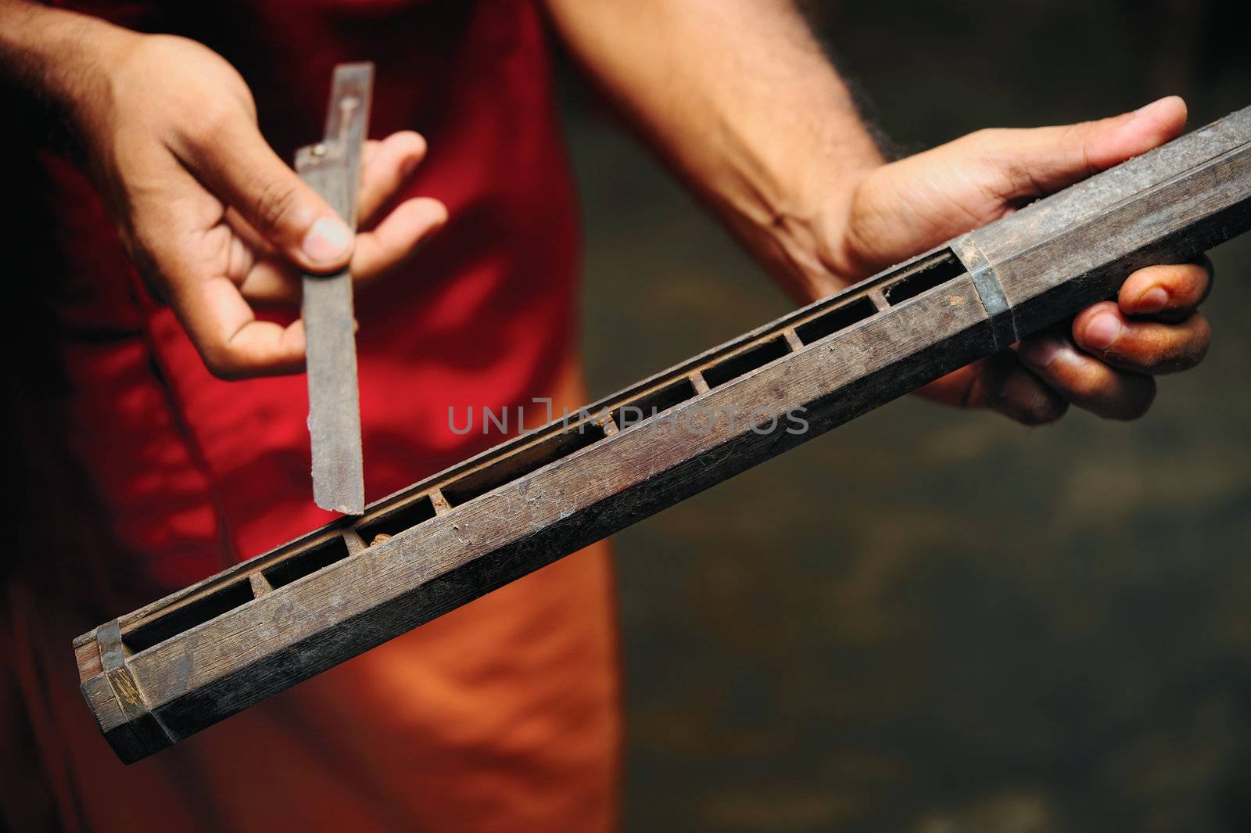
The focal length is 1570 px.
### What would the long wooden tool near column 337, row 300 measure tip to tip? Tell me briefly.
Approximately 6.3 in.

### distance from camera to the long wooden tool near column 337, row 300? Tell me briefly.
It's about 22.7 in away.

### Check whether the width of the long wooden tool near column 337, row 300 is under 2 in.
yes

